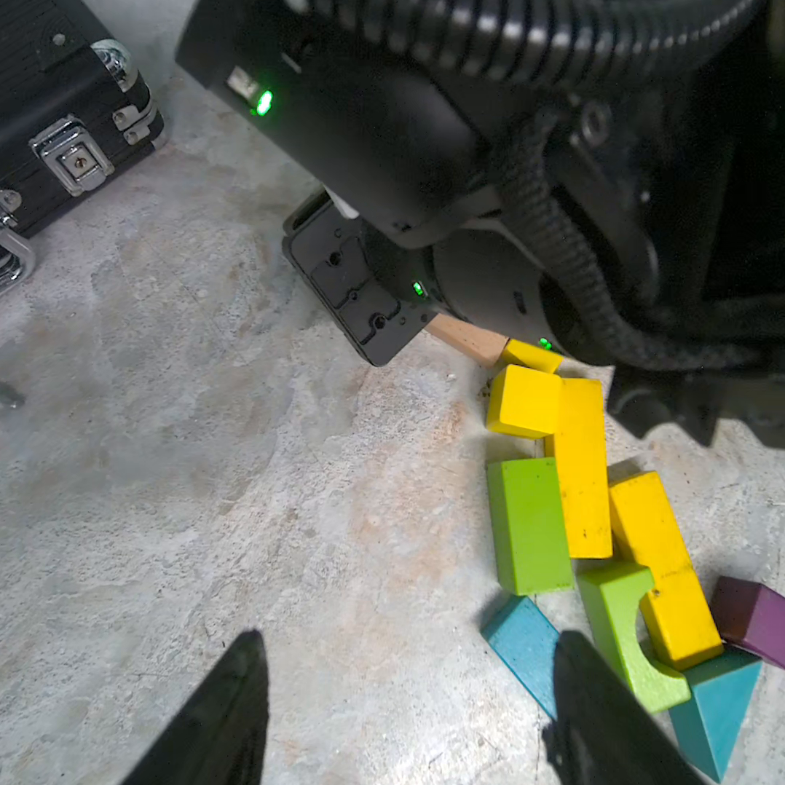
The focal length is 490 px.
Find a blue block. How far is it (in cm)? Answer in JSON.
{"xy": [706, 721], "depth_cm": 23.0}
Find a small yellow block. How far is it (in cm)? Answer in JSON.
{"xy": [527, 393], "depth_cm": 25.7}
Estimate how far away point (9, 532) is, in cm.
24.8
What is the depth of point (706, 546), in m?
0.278
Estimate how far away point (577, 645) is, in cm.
8.7
